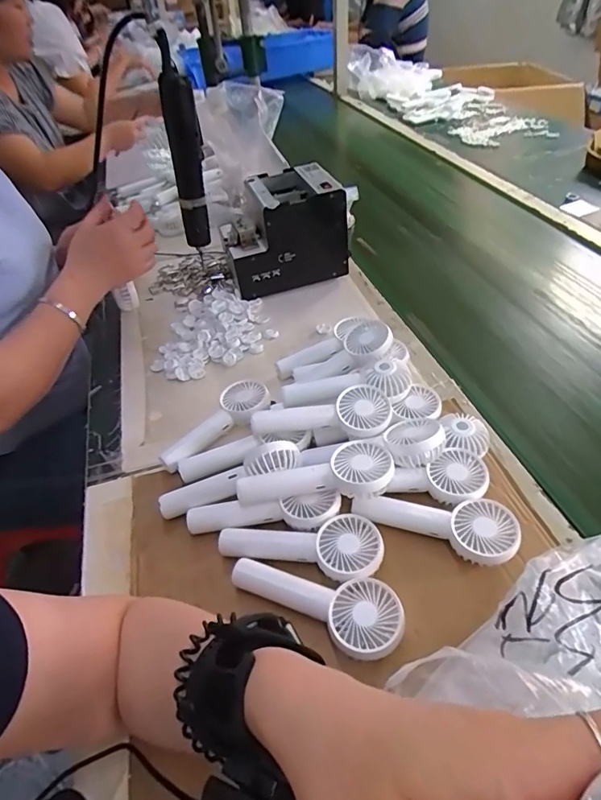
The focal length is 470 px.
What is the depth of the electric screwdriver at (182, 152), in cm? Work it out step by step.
Edges: (164, 30), (205, 247)
Actual span across the line of sight ≈ 27.4 cm
Apparent span = √((205 - 164)² + (247 - 30)²) = 221 px
Distance = focal length · actual span / apparent span = 470 · 27.4 / 221 = 58.3 cm
